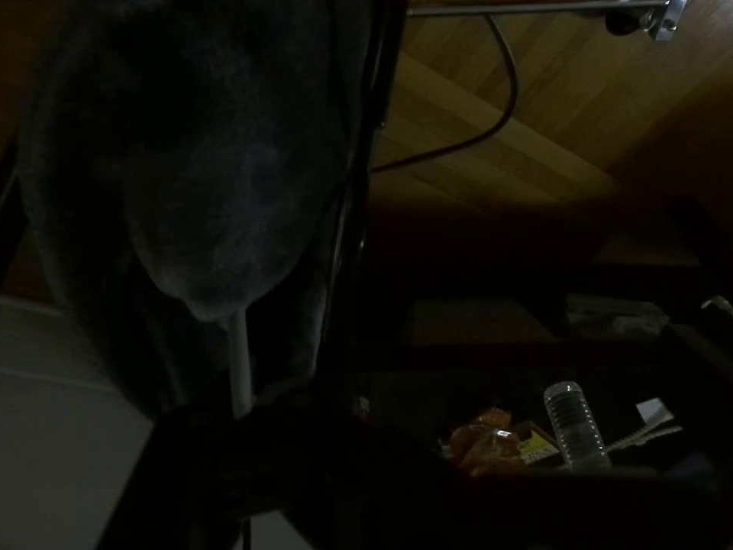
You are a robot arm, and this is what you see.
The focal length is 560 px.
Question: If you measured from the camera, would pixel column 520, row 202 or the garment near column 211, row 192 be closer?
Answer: The nearer one is the garment near column 211, row 192.

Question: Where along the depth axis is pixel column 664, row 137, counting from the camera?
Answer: About 109.2 cm from the camera.

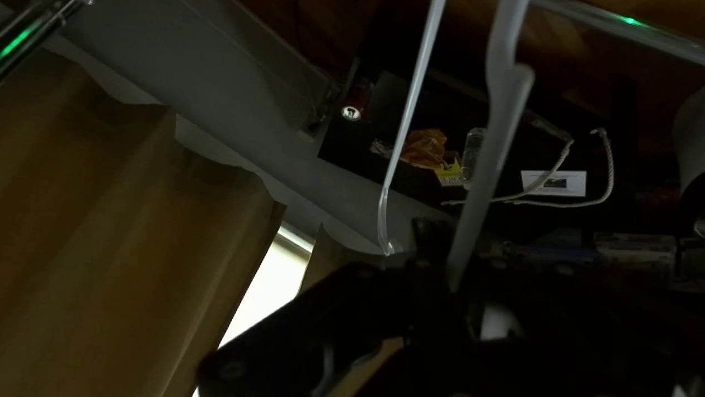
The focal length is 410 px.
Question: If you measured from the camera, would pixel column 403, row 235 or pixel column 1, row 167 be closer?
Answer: The nearer one is pixel column 1, row 167.

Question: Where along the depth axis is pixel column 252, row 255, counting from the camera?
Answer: About 124.3 cm from the camera.

